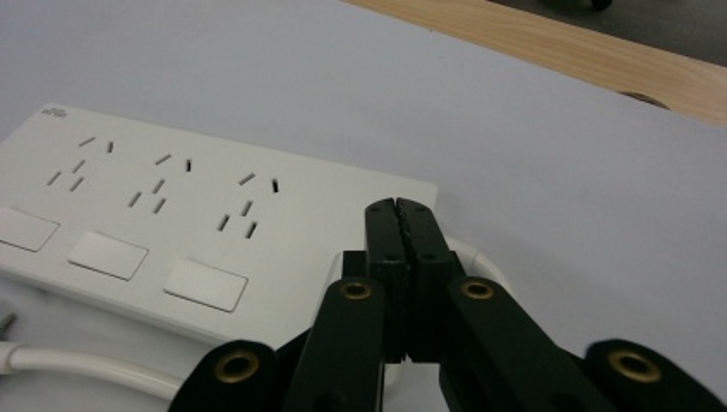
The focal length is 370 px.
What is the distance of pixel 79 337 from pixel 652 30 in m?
1.733

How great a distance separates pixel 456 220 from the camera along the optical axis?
7.03 inches

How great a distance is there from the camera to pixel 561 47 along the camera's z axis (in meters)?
0.283

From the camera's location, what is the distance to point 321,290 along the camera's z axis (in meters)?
0.134

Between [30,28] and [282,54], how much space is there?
7.77 inches

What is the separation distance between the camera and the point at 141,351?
0.149 m

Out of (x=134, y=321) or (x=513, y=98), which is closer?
(x=134, y=321)

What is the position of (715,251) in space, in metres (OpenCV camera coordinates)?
(0.159, 0.020, 0.166)

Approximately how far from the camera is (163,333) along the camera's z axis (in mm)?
152

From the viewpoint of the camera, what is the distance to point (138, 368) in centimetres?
12.6

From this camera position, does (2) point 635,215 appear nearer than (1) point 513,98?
Yes

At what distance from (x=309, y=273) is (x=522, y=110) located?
0.160 metres

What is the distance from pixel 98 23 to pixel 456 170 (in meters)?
0.288

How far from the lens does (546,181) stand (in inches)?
7.47

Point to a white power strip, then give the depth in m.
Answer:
(170, 213), 0.155 m

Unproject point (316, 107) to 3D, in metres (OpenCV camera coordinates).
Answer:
(-0.027, -0.060, 0.223)

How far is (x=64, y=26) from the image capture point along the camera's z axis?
277mm

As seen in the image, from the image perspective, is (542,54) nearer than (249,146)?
No
